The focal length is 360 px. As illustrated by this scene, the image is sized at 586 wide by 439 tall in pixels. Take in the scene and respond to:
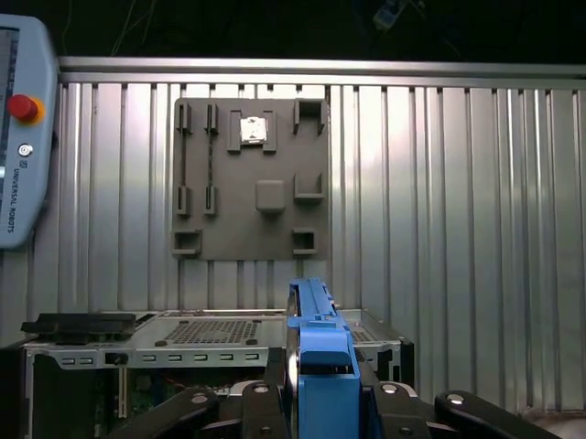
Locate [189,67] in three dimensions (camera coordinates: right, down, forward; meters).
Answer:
(-0.141, -0.215, 0.493)

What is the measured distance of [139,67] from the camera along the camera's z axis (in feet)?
1.613

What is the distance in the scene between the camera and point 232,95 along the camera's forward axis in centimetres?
49.3

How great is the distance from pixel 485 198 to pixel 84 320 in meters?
0.509

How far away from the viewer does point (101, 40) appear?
130.9 centimetres

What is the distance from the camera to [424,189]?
500 mm

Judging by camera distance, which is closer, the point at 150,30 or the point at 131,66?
the point at 131,66

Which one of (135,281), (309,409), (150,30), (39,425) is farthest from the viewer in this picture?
(150,30)

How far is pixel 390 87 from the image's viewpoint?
0.504m

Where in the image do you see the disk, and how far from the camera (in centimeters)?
(316, 351), 12.3 centimeters

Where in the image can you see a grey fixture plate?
(252, 178)

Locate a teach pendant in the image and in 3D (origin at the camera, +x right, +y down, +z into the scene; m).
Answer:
(23, 137), at (-0.336, -0.108, 0.446)

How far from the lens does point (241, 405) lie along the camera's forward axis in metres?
0.106

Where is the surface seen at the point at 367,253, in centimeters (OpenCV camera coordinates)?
(10.2, 4.0, 49.4)

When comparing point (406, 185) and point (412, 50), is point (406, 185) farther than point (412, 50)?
No

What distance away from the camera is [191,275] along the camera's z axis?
0.483 meters

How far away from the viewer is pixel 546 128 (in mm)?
512

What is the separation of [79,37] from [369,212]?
4.516ft

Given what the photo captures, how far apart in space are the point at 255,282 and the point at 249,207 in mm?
101

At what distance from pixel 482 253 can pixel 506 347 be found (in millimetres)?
133
